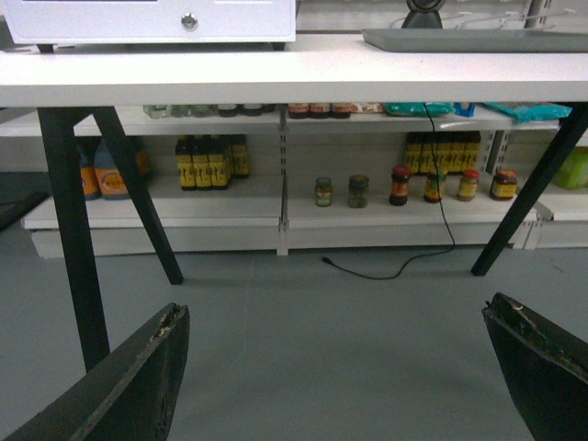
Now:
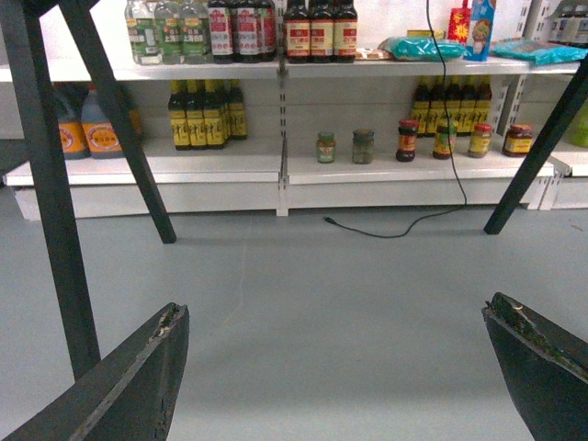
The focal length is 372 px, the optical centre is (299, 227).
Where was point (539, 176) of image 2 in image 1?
[524, 221]
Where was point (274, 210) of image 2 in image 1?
[274, 250]
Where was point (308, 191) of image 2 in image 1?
[306, 234]
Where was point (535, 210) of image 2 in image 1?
[520, 250]
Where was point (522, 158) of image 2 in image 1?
[508, 203]
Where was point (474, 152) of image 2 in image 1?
[463, 197]
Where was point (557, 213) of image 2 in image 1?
[540, 253]
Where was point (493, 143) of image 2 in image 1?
[481, 184]
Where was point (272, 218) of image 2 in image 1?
[273, 258]
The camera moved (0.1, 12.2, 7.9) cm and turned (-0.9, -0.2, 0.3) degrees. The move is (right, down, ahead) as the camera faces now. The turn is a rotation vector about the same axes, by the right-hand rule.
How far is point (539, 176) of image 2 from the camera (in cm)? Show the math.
Match in image 1: (524, 221)
Lens distortion: small
Without the rotation = (524, 221) rotated by (0.9, 0.2, -0.3) degrees = (526, 214)
Disparity in y = 214 - 176 = 38 px
Pixels from centre = 214 - 227 = -13 px
Depth = (focal length * move down - pixels from centre * move ahead) / disparity = (372 * 12.2 - (-13) * 7.9) / 38 = (4538.4 - (-102.7)) / 38 = 4641.1 / 38 = 122.1 cm
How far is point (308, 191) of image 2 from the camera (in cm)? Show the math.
Match in image 1: (306, 234)
Lens distortion: small
Without the rotation = (306, 234) rotated by (0.9, 0.2, -0.3) degrees = (307, 228)
Disparity in y = 228 - 191 = 37 px
Pixels from centre = 228 - 227 = 1 px
Depth = (focal length * move down - pixels from centre * move ahead) / disparity = (372 * 12.2 - 1 * 7.9) / 37 = (4538.4 - 7.9) / 37 = 4530.5 / 37 = 122.4 cm
